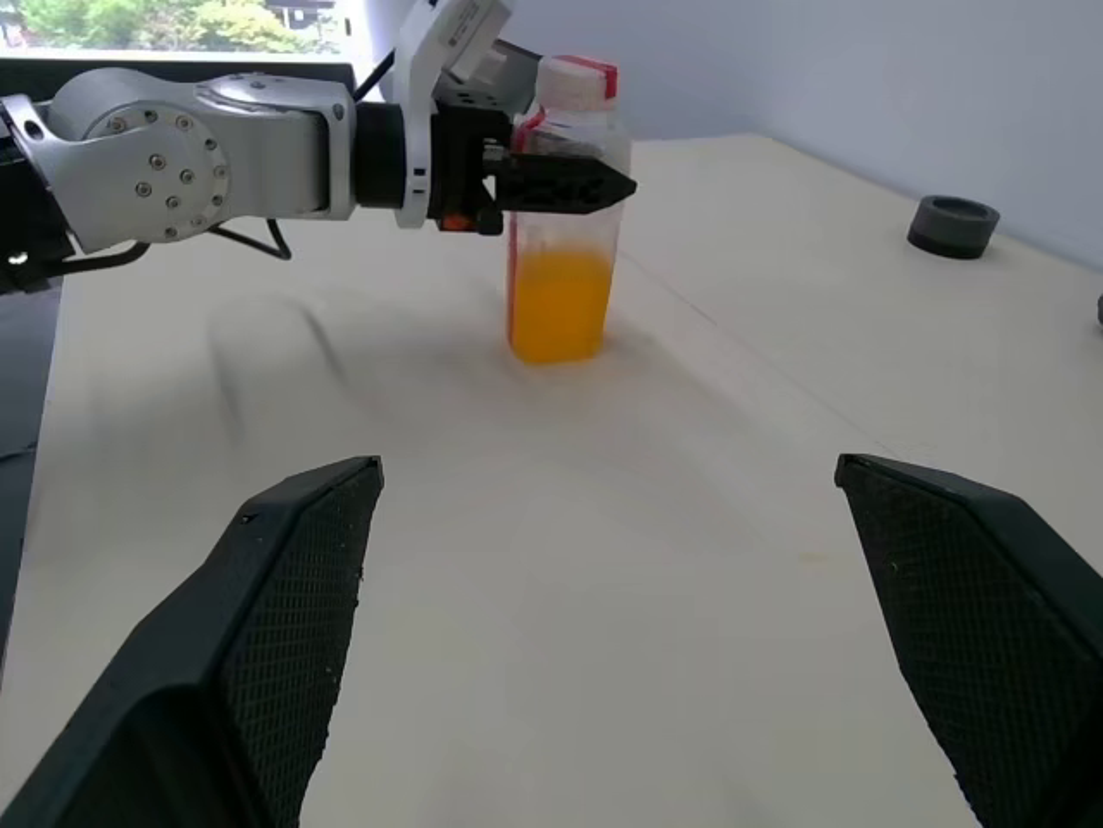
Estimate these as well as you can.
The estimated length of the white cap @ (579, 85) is 39 millimetres.
